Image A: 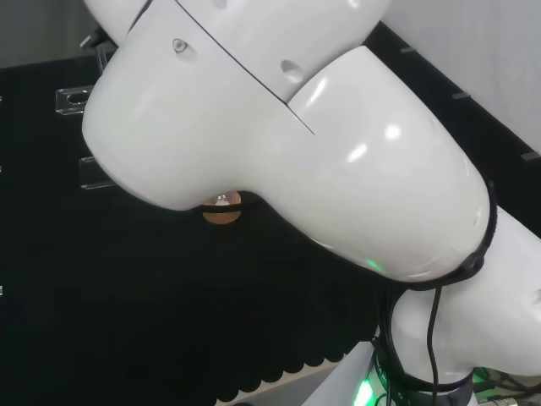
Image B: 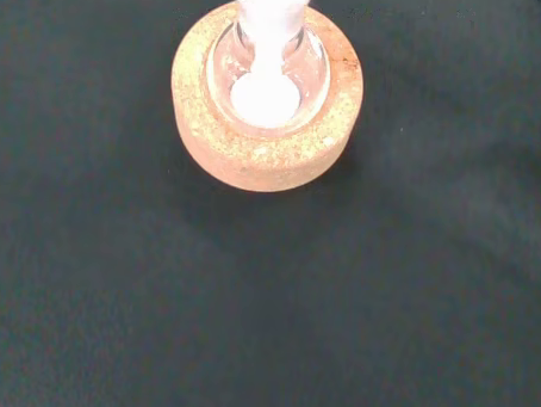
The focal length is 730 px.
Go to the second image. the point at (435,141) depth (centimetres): 33
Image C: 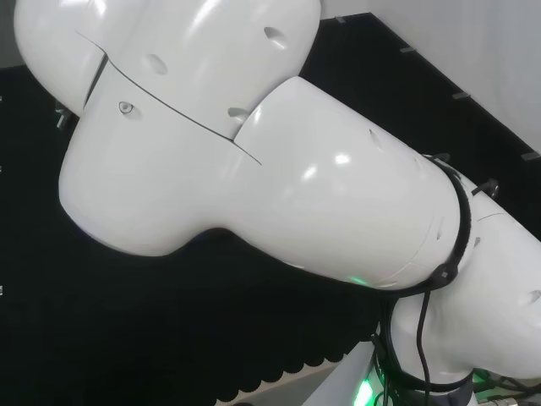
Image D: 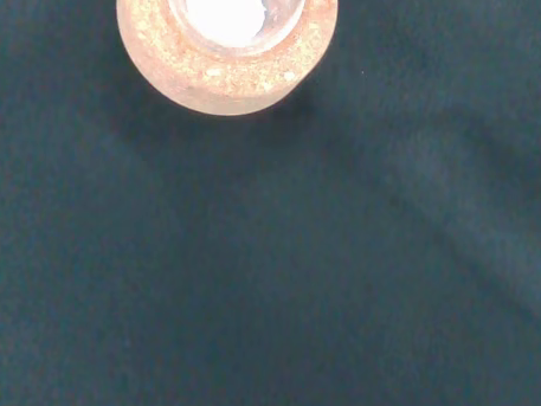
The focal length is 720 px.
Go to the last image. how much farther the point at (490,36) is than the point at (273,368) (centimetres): 5
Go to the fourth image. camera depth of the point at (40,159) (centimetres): 27
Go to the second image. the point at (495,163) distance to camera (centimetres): 33
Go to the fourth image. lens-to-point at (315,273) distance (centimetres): 29
